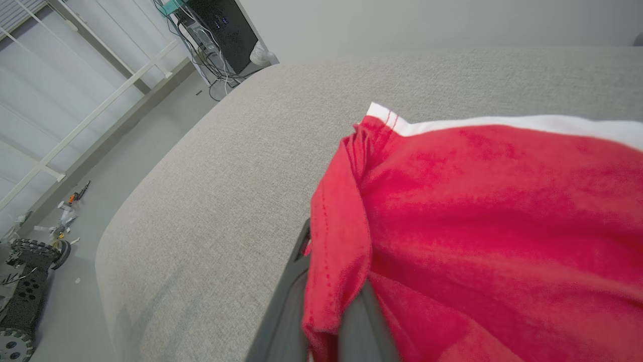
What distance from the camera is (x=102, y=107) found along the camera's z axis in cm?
176.9

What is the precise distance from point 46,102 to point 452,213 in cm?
249.5

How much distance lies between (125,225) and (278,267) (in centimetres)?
32.8

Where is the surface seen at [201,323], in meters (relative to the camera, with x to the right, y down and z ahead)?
(-0.099, 0.101, 0.200)

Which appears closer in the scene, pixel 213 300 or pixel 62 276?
pixel 213 300

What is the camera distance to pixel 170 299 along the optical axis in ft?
0.77

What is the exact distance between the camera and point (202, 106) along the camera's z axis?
4.984 feet

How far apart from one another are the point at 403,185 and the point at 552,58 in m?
0.22

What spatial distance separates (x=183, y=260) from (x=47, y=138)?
229.2cm

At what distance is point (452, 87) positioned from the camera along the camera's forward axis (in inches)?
9.37

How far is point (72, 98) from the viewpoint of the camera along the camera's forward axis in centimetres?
165.0

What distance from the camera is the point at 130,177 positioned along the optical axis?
1.39 meters

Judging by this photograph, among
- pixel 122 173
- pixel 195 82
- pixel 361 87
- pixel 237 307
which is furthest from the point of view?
pixel 195 82

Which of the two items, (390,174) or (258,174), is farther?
(258,174)

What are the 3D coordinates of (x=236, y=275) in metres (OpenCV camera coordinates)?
(-0.072, 0.064, 0.207)

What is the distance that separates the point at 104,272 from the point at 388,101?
43.1 centimetres

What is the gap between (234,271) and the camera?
211 millimetres

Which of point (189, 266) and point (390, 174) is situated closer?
point (390, 174)

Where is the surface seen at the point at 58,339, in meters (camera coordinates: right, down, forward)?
(-0.976, 0.517, 0.853)

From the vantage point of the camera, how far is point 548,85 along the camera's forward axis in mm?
191

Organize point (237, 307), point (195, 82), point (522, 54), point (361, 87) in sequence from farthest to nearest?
point (195, 82) > point (361, 87) > point (522, 54) > point (237, 307)

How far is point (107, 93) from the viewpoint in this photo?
69.81 inches

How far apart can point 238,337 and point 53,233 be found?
1880 millimetres
